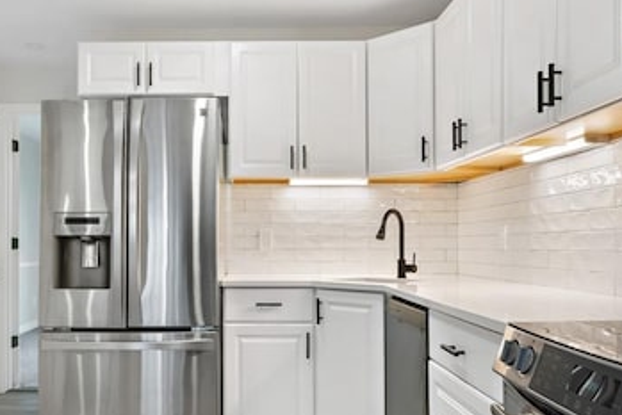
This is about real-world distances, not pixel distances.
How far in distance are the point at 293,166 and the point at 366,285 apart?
0.86 m

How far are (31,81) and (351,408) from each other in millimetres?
3275

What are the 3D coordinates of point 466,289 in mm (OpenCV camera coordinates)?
(612, 334, 2335)

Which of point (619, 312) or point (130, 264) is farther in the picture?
point (130, 264)

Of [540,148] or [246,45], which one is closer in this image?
[540,148]

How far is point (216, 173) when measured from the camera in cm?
273

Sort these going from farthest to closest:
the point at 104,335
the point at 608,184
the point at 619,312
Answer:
the point at 104,335 → the point at 608,184 → the point at 619,312

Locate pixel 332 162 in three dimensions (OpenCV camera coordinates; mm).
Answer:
(105, -239, 3141)

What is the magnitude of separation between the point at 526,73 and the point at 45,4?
99.0 inches

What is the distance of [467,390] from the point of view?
164 centimetres

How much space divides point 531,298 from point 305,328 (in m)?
1.20

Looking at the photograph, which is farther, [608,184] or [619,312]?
[608,184]

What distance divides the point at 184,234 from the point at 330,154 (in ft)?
3.14

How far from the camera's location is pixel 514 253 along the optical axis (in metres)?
2.71

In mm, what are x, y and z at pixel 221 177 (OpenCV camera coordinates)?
(-500, -164, 3090)

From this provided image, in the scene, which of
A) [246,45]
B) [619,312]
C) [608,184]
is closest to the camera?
[619,312]

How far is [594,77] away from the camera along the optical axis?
5.14 feet

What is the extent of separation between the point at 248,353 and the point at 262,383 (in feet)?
0.56

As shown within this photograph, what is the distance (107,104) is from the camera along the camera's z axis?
2670mm

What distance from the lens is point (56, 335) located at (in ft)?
8.38

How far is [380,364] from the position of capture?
2.57m

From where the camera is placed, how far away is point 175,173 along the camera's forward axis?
267cm

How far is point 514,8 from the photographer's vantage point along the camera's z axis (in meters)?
2.03
